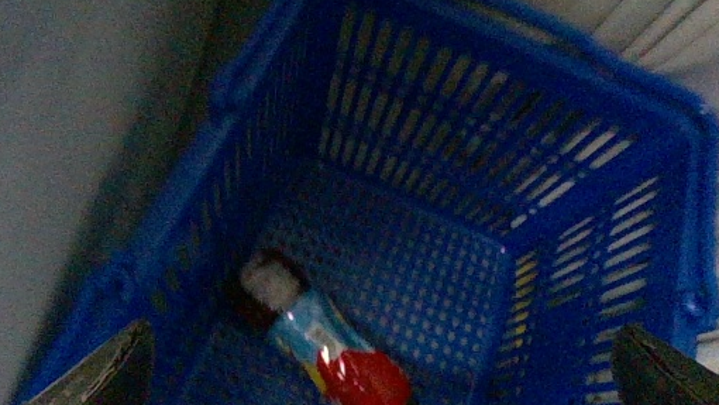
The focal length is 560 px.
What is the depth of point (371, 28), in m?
0.434
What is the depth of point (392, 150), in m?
0.570
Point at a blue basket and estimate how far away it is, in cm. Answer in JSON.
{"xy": [489, 185], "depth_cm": 56.4}
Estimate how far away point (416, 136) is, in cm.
53.8
